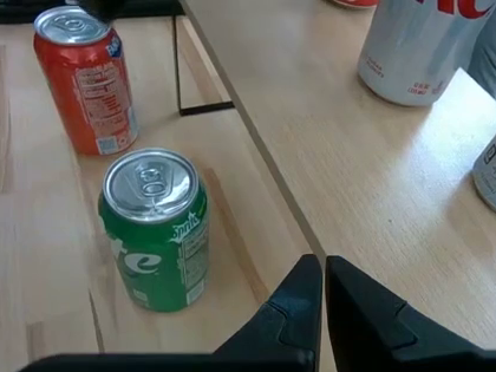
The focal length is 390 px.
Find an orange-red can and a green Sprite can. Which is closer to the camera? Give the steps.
Orange-red can: pixel (77, 43), depth: about 28.7 cm
Green Sprite can: pixel (152, 207), depth: about 21.0 cm
Compare the depths: 21.0 < 28.7
Closer: green Sprite can
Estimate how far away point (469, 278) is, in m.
0.192
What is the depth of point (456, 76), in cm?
30.9
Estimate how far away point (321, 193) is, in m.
0.210
